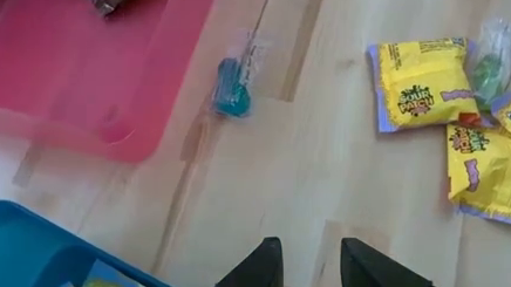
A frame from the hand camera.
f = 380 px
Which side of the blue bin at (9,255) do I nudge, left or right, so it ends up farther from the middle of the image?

right

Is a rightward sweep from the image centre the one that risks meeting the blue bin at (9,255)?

no

